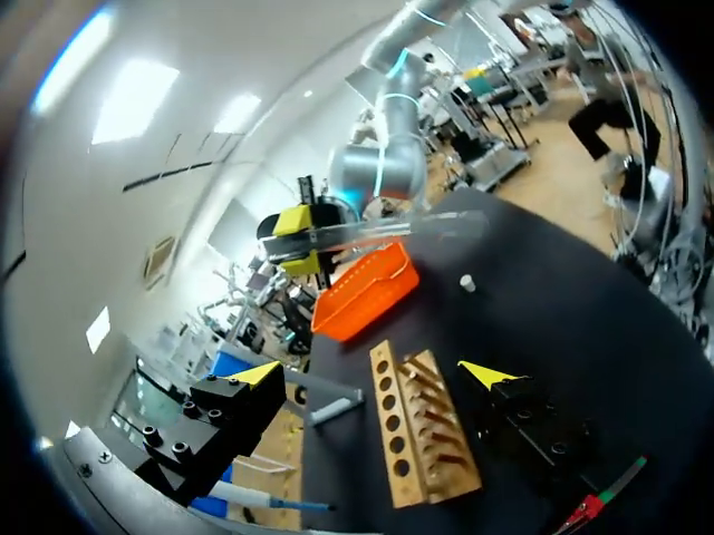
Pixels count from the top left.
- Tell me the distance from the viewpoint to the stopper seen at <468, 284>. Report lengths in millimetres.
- 388mm
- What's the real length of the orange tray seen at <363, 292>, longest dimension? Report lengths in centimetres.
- 31cm
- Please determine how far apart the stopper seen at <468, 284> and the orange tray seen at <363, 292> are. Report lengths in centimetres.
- 22cm
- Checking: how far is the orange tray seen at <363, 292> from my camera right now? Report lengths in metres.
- 0.51m
